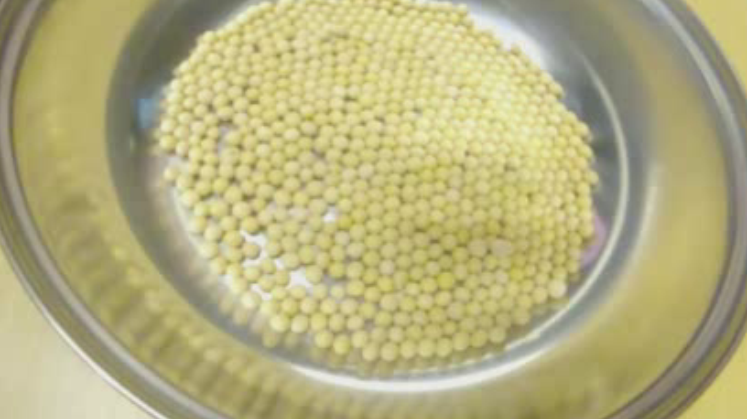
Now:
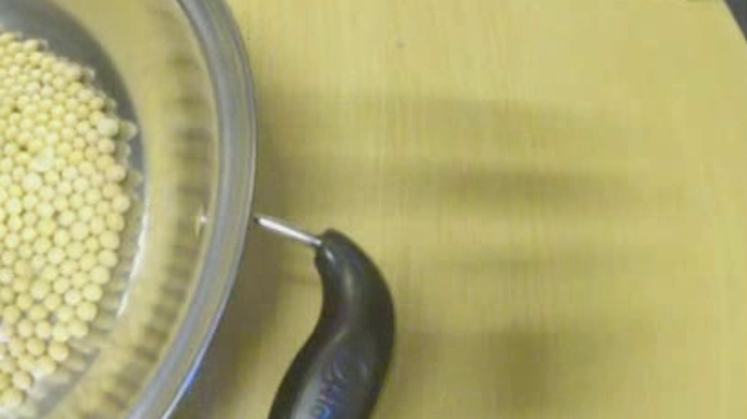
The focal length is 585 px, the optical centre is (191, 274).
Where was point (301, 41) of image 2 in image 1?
hidden
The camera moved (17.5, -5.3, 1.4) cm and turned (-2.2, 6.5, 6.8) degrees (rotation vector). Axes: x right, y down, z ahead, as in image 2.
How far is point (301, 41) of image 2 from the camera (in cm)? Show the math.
Same point in image 1: hidden, so can't triangulate
Estimated depth ≈ 24.2 cm
